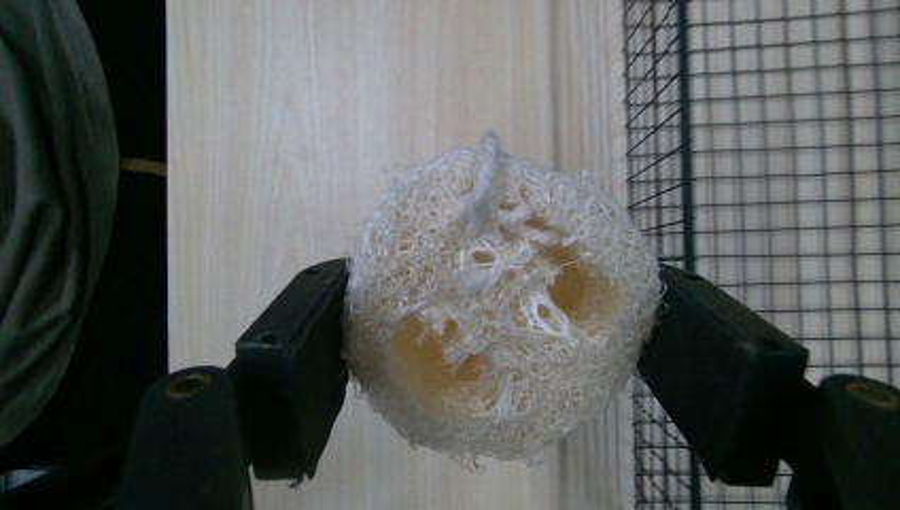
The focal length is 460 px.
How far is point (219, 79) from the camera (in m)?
0.251
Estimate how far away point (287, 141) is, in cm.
24.7
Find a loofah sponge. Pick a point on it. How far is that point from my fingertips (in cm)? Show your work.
Where the fingertips would meet: at (485, 281), depth ~ 11.2 cm
Loofah sponge: at (504, 290), depth ~ 7.1 cm
Forward = object depth - fingertip depth = 7.1 - 11.2 = -4.1 cm
Right of the fingertips ~ 0.0 cm
Down from the fingertips ~ -0.1 cm
Distance = sqrt(forward**2 + right**2 + down**2) = sqrt((-4.1)**2 + 0.0**2 + (-0.1)**2) = 4.1 cm
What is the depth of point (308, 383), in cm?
7.0
